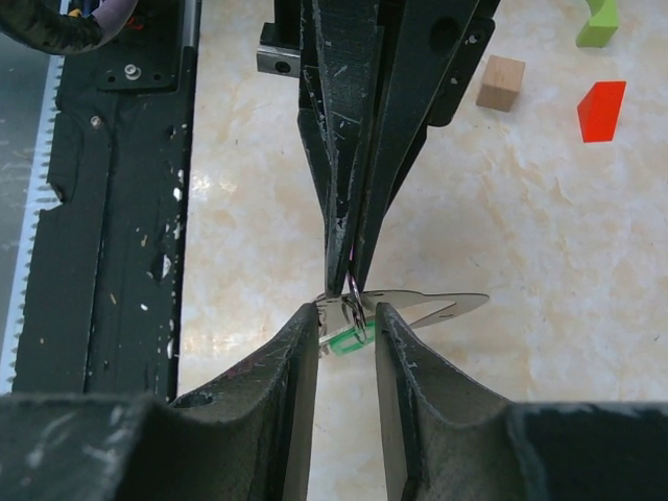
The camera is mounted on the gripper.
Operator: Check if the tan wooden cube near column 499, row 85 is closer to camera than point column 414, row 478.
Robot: no
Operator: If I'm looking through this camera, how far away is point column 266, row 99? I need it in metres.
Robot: That's 0.402m.
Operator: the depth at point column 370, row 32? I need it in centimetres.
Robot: Point column 370, row 32 sits about 11.6cm away.
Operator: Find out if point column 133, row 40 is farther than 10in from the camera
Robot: yes
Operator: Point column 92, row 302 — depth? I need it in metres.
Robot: That's 0.355m.
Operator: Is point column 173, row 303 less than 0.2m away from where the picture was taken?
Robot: no
